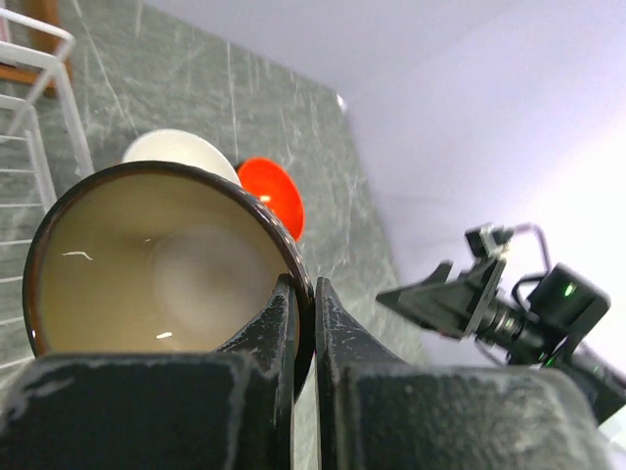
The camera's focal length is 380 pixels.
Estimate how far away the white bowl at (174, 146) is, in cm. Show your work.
Real size ≈ 8.8 cm
Edge pixels: (133, 142), (228, 161)
Size in the image = √((228 − 133)² + (161 − 142)²) = 97 px
Depth = focal length × real size / size in the image = 380 × 8.8 / 97 = 34.5 cm
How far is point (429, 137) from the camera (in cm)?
80.9
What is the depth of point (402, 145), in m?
0.846
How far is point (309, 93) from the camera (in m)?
0.772
